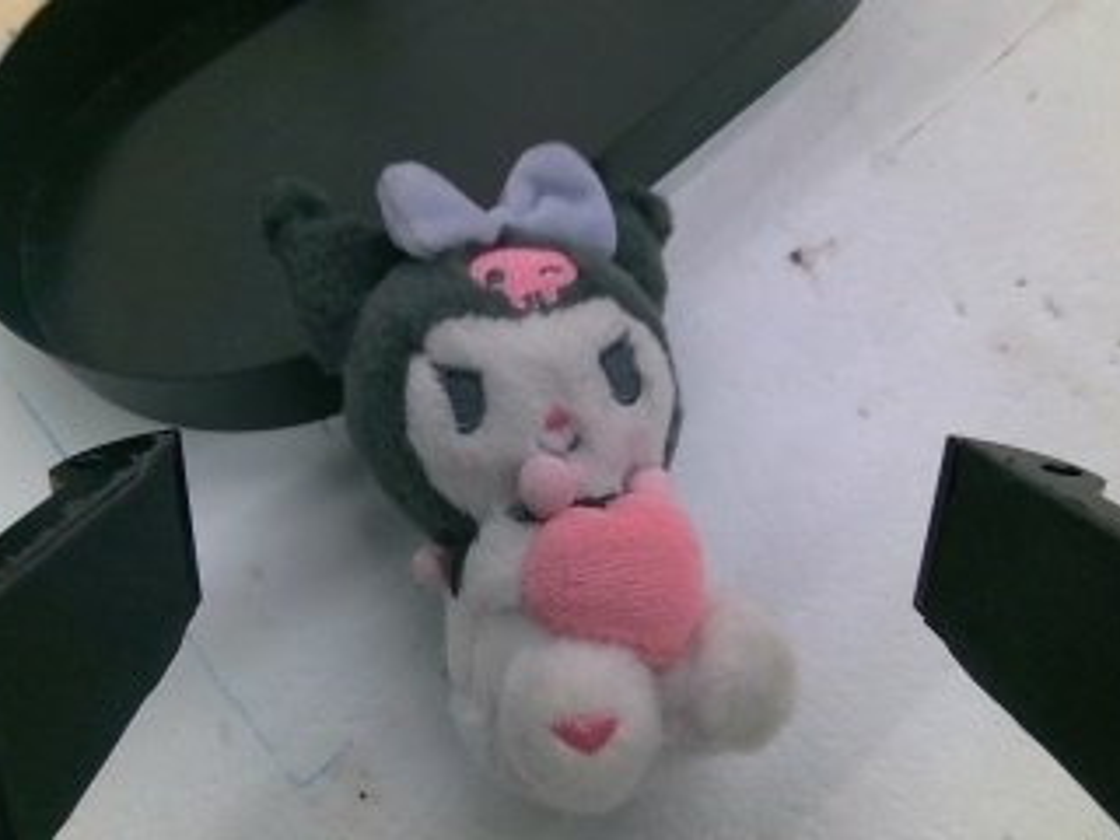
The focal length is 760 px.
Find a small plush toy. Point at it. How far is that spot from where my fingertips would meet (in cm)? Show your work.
Where the fingertips would meet: at (544, 470), depth ≈ 11.4 cm
Small plush toy: at (477, 309), depth ≈ 12.7 cm
Ahead = object depth - fingertip depth = 12.7 - 11.4 = 1.3 cm
Right of the fingertips ≈ -1.0 cm
Down from the fingertips ≈ -2.6 cm
Distance = √(ahead² + right² + down²) = √(1.3² + (-1.0)² + (-2.6)²) = 3.1 cm
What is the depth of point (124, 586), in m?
0.08
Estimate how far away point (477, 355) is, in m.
0.12
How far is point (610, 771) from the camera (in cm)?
10.3
